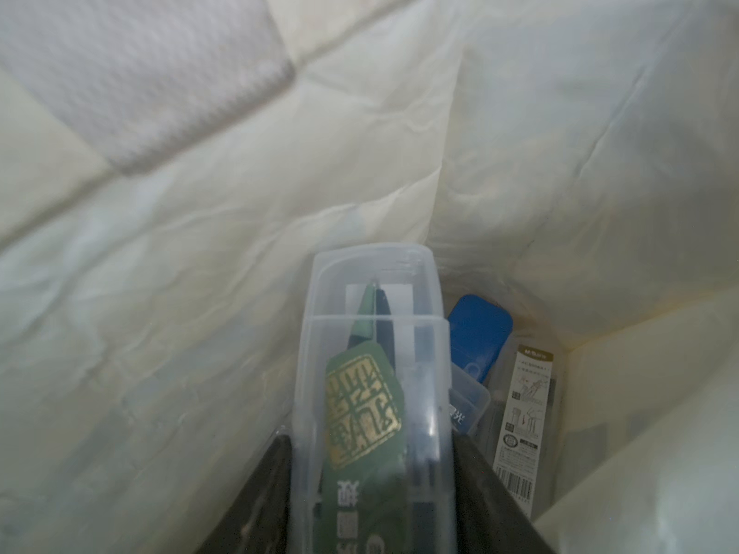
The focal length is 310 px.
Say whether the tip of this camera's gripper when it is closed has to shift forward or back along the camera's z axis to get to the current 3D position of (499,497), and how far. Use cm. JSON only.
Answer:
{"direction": "back", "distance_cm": 3.6}

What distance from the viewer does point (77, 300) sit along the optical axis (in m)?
0.063

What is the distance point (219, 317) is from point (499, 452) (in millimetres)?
193

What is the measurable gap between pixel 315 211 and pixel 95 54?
0.058m

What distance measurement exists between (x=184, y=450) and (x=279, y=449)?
0.311 feet

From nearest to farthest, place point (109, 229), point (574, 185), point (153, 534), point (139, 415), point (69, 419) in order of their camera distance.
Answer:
1. point (109, 229)
2. point (69, 419)
3. point (139, 415)
4. point (574, 185)
5. point (153, 534)

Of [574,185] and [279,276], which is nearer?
[279,276]

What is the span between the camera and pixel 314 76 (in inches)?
2.47

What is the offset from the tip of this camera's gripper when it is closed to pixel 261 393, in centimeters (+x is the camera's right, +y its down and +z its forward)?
(-5.5, 0.5, 6.1)

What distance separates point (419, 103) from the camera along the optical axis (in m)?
0.091

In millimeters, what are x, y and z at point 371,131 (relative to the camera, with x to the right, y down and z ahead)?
(0, -37, 85)

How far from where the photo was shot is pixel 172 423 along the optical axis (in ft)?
0.399

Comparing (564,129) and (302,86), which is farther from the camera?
(564,129)

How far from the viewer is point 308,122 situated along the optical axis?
0.227 ft

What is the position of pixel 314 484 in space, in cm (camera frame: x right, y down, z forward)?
(-1.3, 4.5, 7.2)

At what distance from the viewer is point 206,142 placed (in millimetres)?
58

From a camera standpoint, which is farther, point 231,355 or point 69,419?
point 231,355

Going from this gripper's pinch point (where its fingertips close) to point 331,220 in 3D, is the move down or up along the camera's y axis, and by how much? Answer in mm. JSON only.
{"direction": "up", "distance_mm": 68}

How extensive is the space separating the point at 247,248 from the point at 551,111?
4.21 inches

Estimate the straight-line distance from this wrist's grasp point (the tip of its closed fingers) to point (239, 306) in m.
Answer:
0.060

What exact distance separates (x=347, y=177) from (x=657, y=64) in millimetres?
91

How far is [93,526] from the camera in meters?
0.121

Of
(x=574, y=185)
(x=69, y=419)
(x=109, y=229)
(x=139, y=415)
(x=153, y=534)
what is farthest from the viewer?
(x=153, y=534)

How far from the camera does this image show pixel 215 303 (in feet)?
0.307

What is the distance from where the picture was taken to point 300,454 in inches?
3.01

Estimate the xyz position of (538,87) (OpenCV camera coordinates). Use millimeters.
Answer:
(54, -56, 98)
